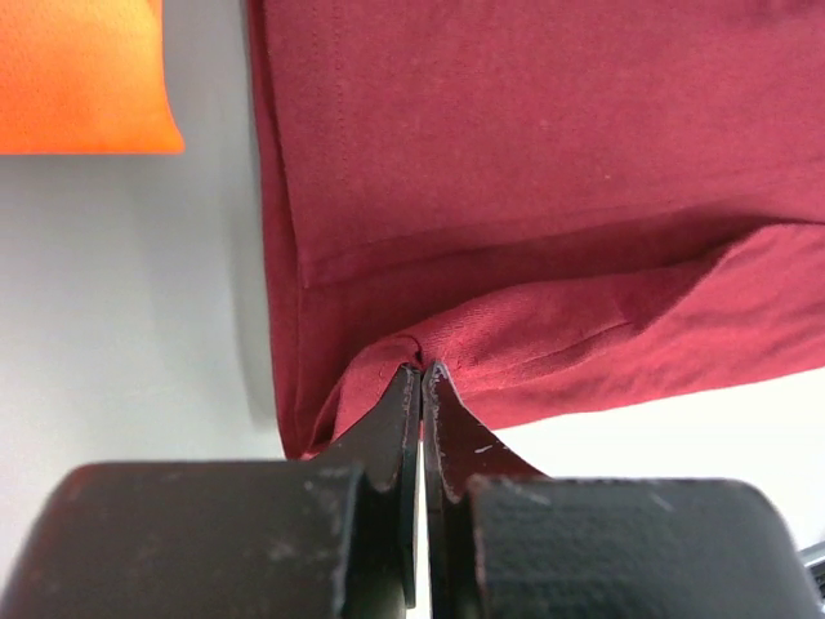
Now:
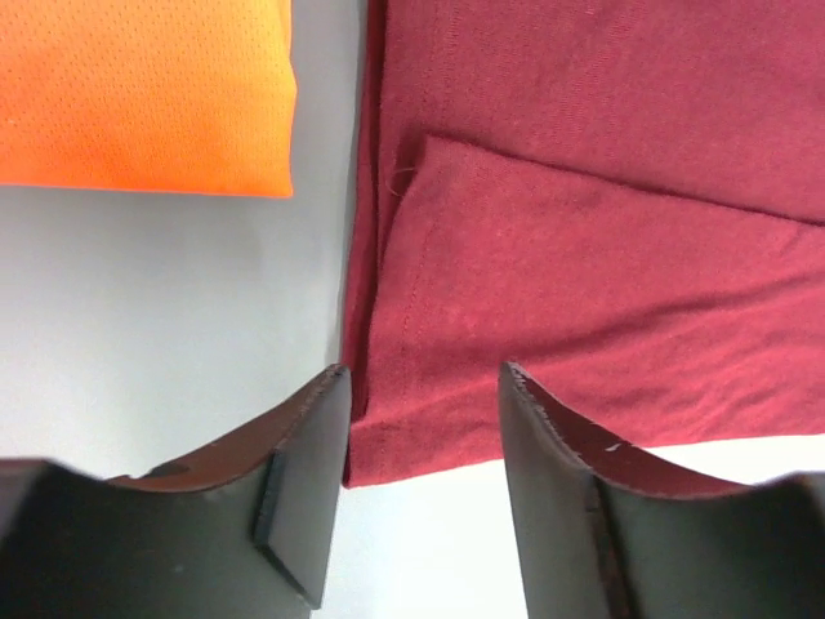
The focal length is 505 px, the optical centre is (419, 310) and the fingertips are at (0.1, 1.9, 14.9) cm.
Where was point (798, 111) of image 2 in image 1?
[701, 33]
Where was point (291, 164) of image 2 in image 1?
[172, 110]
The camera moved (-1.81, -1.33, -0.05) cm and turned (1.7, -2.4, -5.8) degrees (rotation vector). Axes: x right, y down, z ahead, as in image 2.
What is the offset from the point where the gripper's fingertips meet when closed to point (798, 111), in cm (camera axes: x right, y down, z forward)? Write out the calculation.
In image 1: (701, 33)
Lens distortion: small
Corrected for the turn = (701, 33) rotated by (-1.7, 2.4, 5.8) degrees = (751, 76)
Shift in x = 751 - 798 = -47 px
Pixels from centre = 751 - 419 = 332 px
Depth = (focal length · move right - pixels from centre · move ahead) / shift = (505 · (-1.81) - 332 · (-0.05)) / (-47) = (-914.05 - (-16.6)) / (-47) = -897.45 / (-47) = 19.1 cm
Right of the camera ≈ 14.6 cm
Down from the camera ≈ -7.6 cm
Offset = (right, down, depth) - fingertips = (14.6, -7.6, 19.1) - (0.1, 1.9, 14.9) = (14.5, -9.5, 4.2) cm
Between the fingers? no
